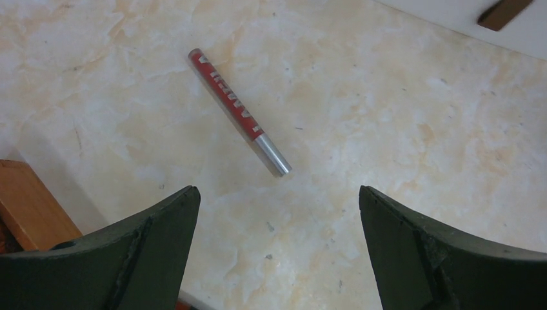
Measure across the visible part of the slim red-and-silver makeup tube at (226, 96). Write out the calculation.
Physical span ~ 13.3 cm
Endpoints: (191, 51), (286, 173)
Span in pixels = sqrt((286 - 191)**2 + (173 - 51)**2) = 155 px
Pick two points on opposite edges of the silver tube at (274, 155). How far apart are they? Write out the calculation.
Physical span ~ 4.0 cm
Endpoints: (259, 136), (287, 172)
Span in pixels = sqrt((287 - 259)**2 + (172 - 136)**2) = 46 px
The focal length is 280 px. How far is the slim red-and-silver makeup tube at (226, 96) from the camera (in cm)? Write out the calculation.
Depth = focal length * physical span / span in pixels = 280 * 13.3 / 155 = 24.0 cm
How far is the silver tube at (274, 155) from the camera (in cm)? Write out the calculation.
Depth = focal length * physical span / span in pixels = 280 * 4.0 / 46 = 24.3 cm
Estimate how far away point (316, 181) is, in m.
0.25
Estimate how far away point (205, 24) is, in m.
0.25
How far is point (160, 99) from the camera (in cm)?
24.2
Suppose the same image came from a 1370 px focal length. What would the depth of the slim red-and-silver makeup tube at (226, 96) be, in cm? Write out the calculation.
Depth = focal length * physical span / span in pixels = 1370 * 13.3 / 155 = 117.6 cm
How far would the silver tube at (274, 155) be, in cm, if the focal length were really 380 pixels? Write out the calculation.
Depth = focal length * physical span / span in pixels = 380 * 4.0 / 46 = 33.0 cm
